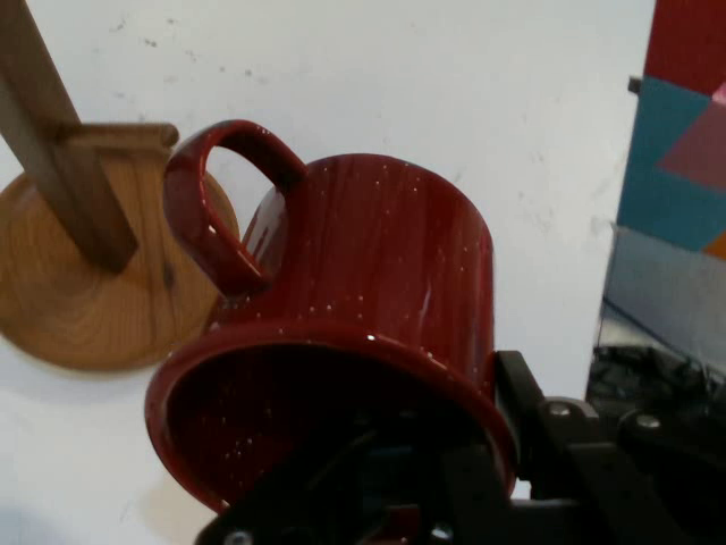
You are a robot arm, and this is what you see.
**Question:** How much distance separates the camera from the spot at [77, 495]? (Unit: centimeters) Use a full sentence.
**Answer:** From where the picture was taken, the spot at [77, 495] is about 37.0 cm away.

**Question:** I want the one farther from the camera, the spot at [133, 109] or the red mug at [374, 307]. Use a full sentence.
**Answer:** When the spot at [133, 109] and the red mug at [374, 307] are compared by camera distance, the farther is the spot at [133, 109].

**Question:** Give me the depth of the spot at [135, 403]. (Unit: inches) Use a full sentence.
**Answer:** In camera coordinates, the spot at [135, 403] has a depth of 15.4 in.

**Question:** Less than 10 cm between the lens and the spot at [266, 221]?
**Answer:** no

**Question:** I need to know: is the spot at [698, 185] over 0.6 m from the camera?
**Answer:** yes

